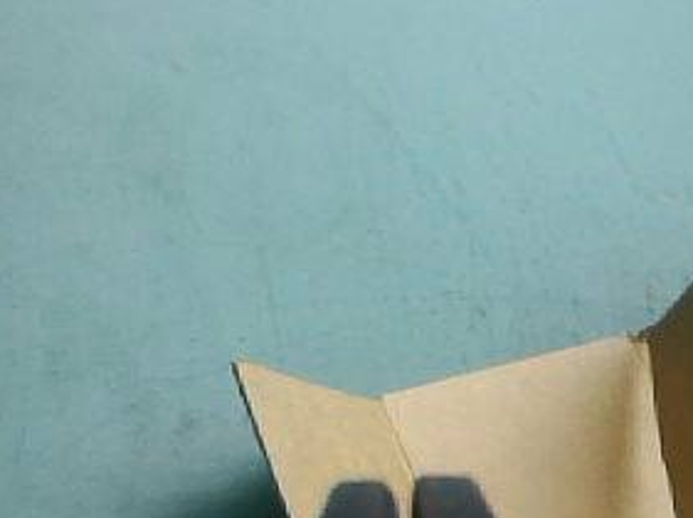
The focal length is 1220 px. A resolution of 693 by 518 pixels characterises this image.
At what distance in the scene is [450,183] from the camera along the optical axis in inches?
17.80

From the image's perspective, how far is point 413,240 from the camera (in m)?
0.432

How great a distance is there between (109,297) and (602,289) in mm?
182

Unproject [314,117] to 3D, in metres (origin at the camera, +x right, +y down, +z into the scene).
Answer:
(-0.012, -0.052, 0.448)

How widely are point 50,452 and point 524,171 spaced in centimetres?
21.3

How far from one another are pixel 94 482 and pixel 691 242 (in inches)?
10.02

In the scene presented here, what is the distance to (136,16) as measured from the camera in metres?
0.445

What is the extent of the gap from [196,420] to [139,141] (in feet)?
0.339

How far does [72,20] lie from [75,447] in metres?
0.161

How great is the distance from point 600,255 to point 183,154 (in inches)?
6.33

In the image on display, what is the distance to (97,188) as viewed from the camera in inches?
15.73

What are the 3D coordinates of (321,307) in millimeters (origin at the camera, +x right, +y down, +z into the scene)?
(-8, 16, 404)

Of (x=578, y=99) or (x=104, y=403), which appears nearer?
(x=104, y=403)

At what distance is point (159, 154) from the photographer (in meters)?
0.416

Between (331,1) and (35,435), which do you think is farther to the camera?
(331,1)

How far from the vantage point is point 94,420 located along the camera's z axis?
0.357 metres

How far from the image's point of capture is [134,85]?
1.402ft

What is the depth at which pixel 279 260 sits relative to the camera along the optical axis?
1.341 feet

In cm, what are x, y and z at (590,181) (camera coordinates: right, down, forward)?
(9.7, -3.1, 47.8)

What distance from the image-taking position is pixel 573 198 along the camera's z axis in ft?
1.541
